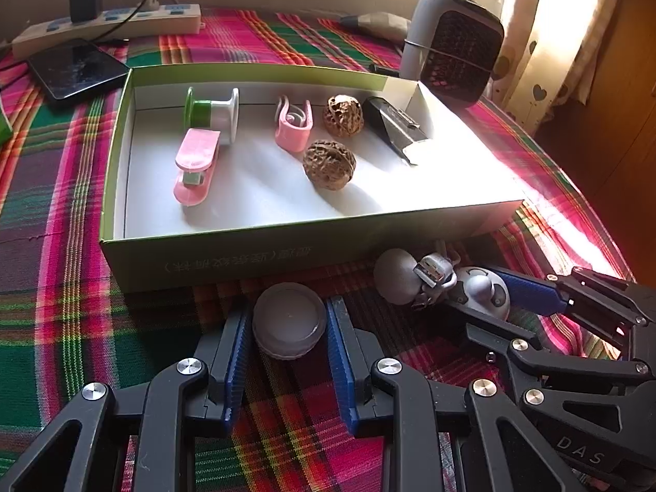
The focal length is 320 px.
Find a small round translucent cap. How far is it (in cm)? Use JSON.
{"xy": [289, 321], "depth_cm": 11.3}
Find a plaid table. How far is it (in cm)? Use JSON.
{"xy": [28, 339], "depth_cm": 9.7}
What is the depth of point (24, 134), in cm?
17.0
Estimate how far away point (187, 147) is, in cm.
15.0
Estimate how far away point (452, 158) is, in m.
0.233
